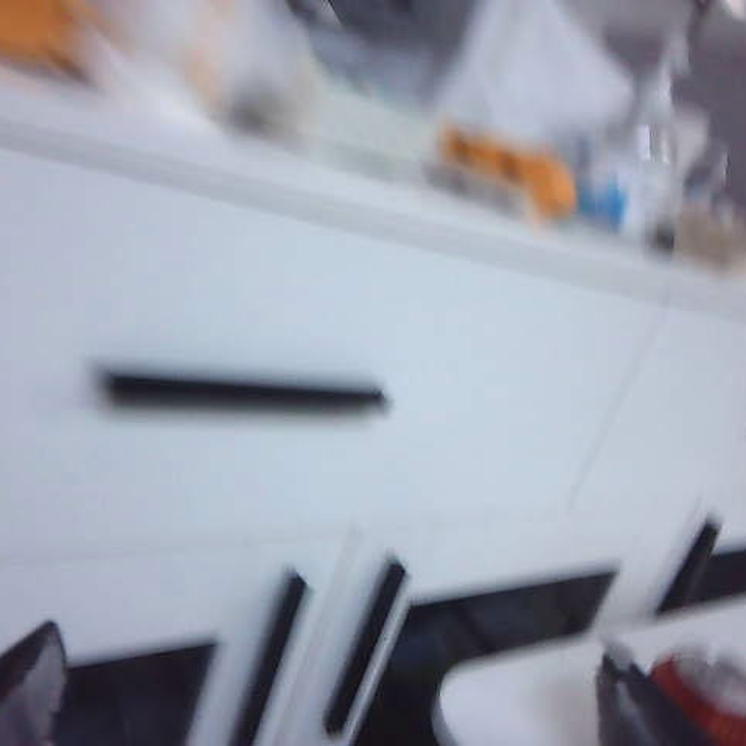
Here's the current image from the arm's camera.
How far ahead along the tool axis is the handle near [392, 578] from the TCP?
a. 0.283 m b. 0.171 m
a. 0.283 m
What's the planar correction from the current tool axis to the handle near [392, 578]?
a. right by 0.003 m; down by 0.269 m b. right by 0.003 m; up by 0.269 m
a. right by 0.003 m; down by 0.269 m
